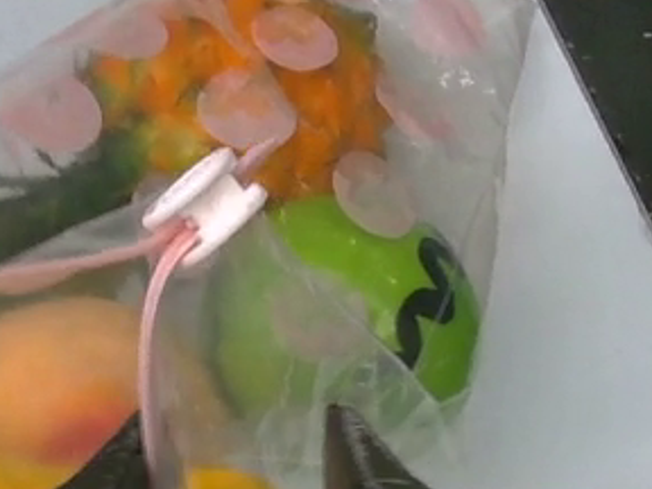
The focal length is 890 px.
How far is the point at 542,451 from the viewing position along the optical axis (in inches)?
13.64

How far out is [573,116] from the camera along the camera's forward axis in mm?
331

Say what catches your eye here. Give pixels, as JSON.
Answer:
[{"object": "white slider", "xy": [202, 191]}, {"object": "pineapple", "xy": [250, 73]}]

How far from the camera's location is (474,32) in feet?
1.085

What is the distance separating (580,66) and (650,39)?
0.96 inches

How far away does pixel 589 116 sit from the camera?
0.328m

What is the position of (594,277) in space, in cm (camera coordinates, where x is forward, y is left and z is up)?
(33.3, -9.8, -1.2)

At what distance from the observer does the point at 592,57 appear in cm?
32.7

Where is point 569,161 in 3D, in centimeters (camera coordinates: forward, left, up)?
(33.3, -8.8, 3.0)

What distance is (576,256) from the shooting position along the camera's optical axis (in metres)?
0.335

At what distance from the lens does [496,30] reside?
330mm

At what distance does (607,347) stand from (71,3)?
285 millimetres

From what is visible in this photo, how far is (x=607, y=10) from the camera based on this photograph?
1.059 feet
